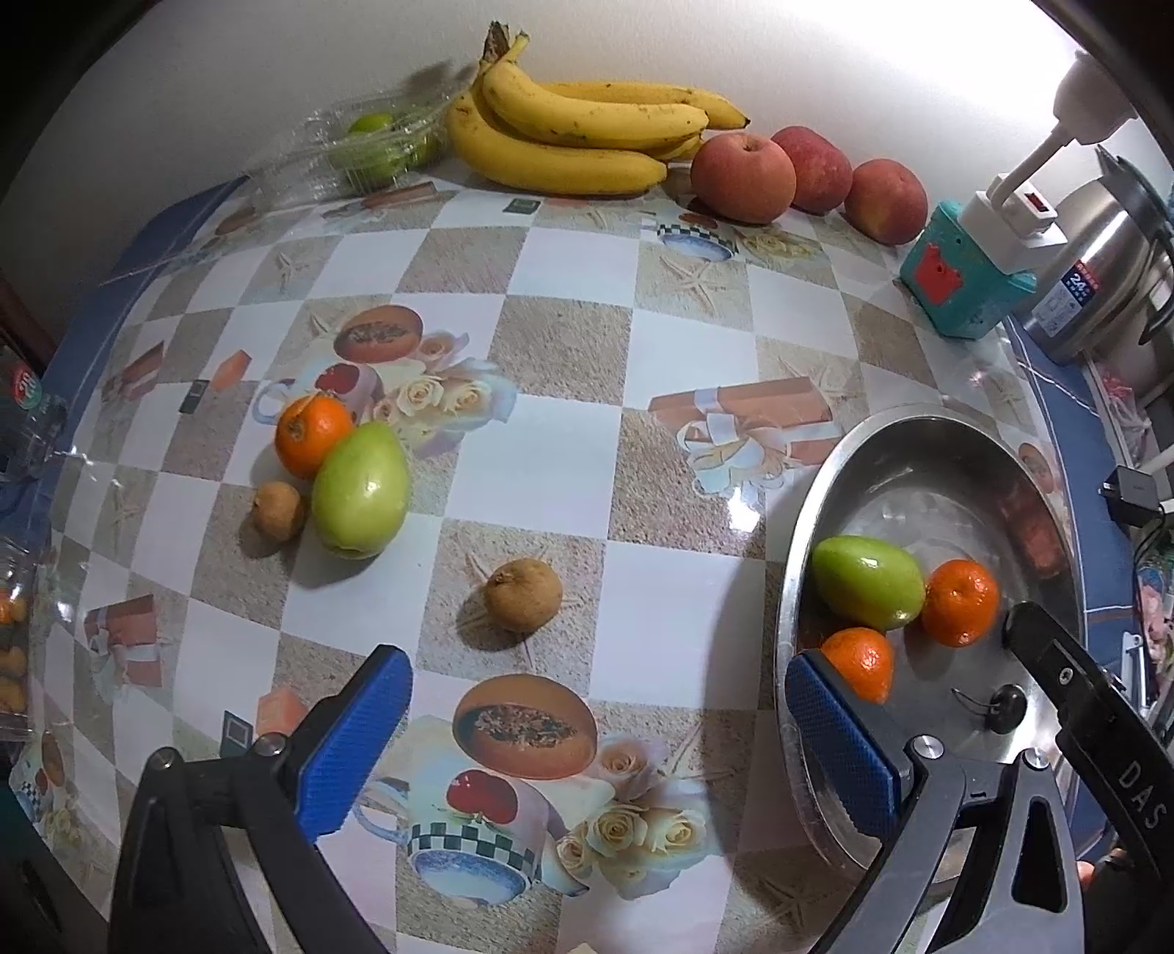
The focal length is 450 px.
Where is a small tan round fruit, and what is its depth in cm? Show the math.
Location: (523, 591)
Endpoints: (490, 618), (554, 572)
Size in pixels = √((554 − 490)² + (618 − 572)²) = 79 px
Real size ≈ 2.7 cm
Depth = focal length × real size ÷ size in pixels = 450 × 2.7 ÷ 79 = 15.4 cm
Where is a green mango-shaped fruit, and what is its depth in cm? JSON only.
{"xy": [870, 581], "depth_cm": 14.6}
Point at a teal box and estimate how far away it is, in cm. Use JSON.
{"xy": [947, 273], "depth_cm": 21.1}
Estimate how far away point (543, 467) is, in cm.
18.8
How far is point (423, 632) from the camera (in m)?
0.16
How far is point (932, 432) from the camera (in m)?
0.18
